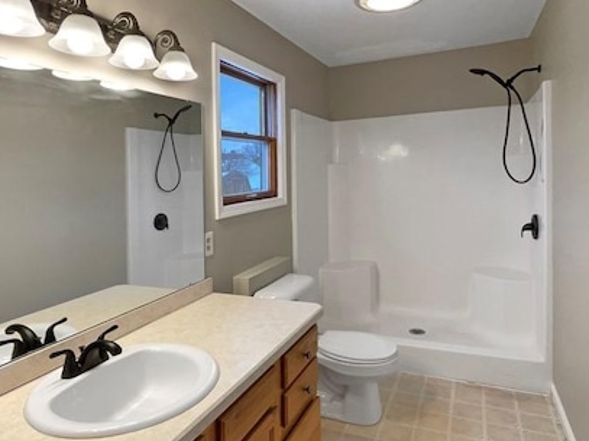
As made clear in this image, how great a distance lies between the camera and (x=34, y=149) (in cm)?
128

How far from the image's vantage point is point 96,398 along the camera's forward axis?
3.82 feet

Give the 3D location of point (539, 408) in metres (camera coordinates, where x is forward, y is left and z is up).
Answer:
(2.51, -1.44, -1.12)

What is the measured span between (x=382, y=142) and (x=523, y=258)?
56.9 inches

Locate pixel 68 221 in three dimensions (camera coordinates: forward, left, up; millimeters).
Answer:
(1387, 724, -10)

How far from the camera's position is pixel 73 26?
1385 mm

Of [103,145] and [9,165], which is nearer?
[9,165]

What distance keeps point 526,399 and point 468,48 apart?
2.54m

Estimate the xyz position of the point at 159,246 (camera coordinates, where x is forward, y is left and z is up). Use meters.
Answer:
(1.79, 0.56, -0.11)

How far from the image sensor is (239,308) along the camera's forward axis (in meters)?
1.82

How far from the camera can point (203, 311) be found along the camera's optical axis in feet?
5.93

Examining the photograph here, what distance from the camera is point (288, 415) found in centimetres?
149

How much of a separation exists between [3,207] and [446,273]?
321cm

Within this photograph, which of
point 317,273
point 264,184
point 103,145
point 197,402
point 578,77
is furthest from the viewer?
point 317,273

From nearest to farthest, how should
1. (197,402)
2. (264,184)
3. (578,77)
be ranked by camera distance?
(197,402) < (578,77) < (264,184)

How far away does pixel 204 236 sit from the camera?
83.1 inches

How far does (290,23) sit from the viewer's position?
2837mm

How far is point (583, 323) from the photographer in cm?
186

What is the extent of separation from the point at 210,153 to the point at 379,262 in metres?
2.14

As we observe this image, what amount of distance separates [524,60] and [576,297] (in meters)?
2.03

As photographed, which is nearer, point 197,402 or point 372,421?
point 197,402

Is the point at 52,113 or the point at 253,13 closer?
the point at 52,113

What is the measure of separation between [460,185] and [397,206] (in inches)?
20.6
